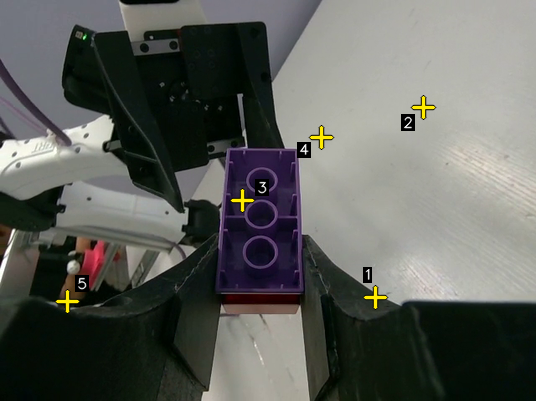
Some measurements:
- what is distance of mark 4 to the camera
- 602 millimetres
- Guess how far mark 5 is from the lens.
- 1463 millimetres
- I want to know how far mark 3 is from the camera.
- 142 millimetres
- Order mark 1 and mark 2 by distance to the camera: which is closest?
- mark 1
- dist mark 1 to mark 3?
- 78 millimetres
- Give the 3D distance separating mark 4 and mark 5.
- 1450 millimetres
